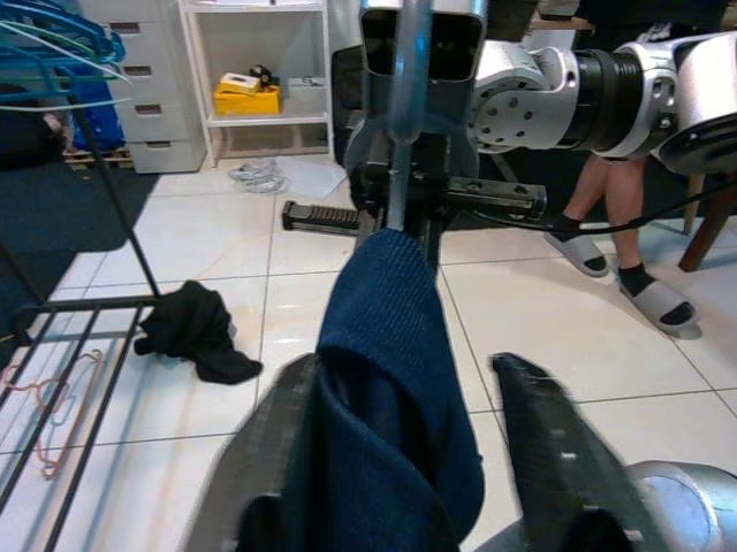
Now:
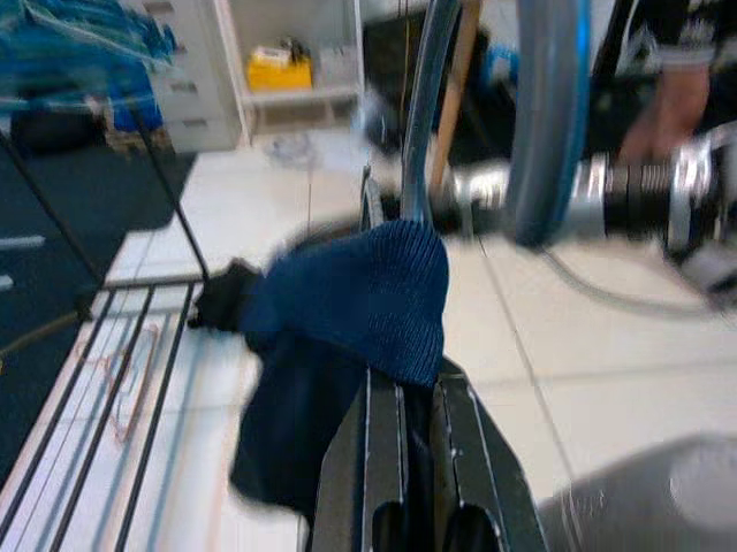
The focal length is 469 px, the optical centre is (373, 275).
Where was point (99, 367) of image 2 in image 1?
[32, 394]
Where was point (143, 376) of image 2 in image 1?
[80, 404]
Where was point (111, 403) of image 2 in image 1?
[38, 433]
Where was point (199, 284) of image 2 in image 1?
[149, 307]
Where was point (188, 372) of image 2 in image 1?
[131, 399]
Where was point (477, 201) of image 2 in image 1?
moved
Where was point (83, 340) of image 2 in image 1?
[15, 365]
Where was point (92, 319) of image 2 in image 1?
[30, 342]
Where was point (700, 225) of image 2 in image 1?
moved
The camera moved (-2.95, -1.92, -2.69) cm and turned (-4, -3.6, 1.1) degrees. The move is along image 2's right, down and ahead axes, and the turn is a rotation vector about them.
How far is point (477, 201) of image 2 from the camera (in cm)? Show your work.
Same point in image 1: it moved, so can't triangulate
Depth: about 32.8 cm
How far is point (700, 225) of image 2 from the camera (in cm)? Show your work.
Same point in image 1: it moved, so can't triangulate
Depth: about 28.4 cm
